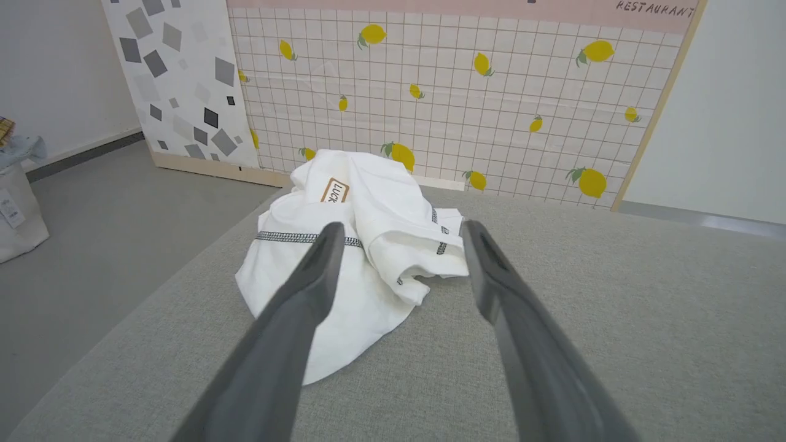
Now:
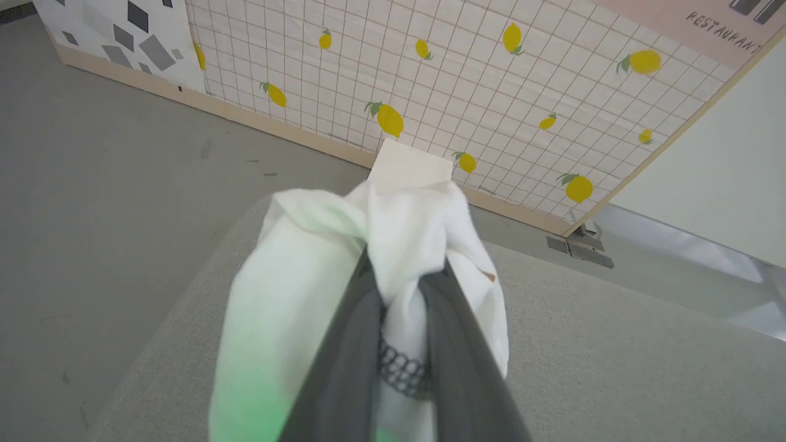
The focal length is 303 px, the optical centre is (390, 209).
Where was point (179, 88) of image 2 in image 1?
[239, 168]
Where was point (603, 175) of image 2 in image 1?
[609, 163]
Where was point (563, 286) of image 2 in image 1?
[551, 204]
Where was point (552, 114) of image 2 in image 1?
[537, 116]
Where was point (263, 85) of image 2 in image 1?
[301, 150]
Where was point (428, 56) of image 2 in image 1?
[421, 95]
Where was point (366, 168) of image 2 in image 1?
hidden
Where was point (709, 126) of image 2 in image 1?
[702, 100]
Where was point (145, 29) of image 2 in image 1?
[215, 126]
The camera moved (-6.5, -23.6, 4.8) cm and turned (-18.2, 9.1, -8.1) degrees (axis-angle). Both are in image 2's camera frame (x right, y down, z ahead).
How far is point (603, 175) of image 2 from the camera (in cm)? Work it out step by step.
Match in image 1: (609, 163)
Lens distortion: small
Corrected for the turn = (609, 163) rotated by (18.2, -9.1, 8.1) degrees = (568, 96)
Shift in y = 96 − 175 = -79 px
Pixels from centre = 96 − 209 = -113 px
Depth = (focal length × move down − pixels from centre × move ahead) / shift = (303 × (-23.6) − (-113) × 4.8) / (-79) = (-7150.8 − (-542.4)) / (-79) = -6608.4 / (-79) = 83.7 cm
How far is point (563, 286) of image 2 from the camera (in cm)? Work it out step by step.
Match in image 1: (551, 204)
Lens distortion: small
Corrected for the turn = (551, 204) rotated by (18.2, -9.1, 8.1) degrees = (505, 127)
Shift in y = 127 − 286 = -159 px
Pixels from centre = 127 − 209 = -82 px
Depth = (focal length × move down − pixels from centre × move ahead) / shift = (303 × (-23.6) − (-82) × 4.8) / (-159) = (-7150.8 − (-393.6)) / (-159) = -6757.2 / (-159) = 42.5 cm
